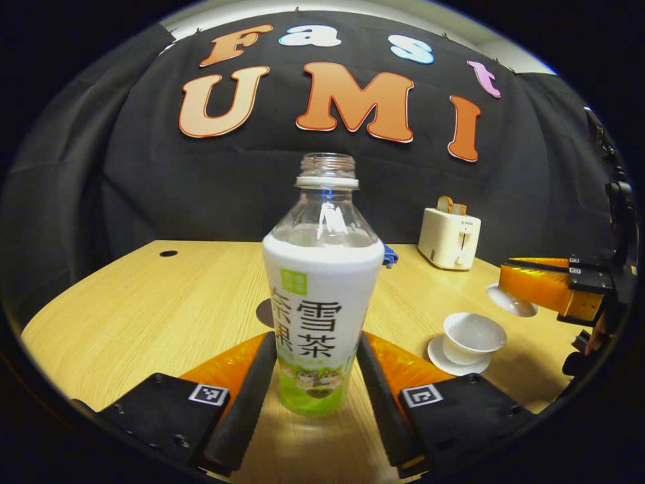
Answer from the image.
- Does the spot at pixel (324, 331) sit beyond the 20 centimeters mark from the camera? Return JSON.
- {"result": false}
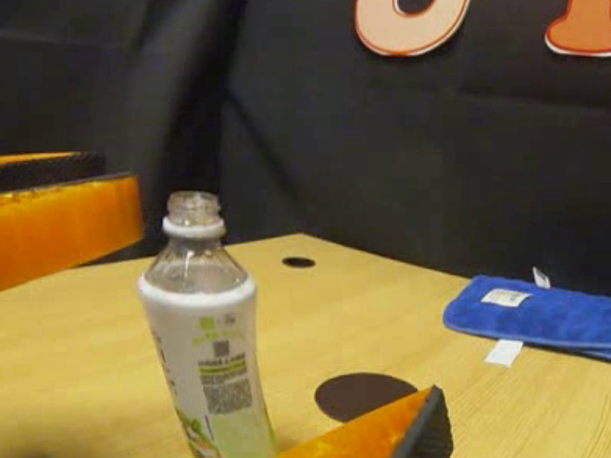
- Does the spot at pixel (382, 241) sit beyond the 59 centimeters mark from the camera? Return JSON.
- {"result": true}
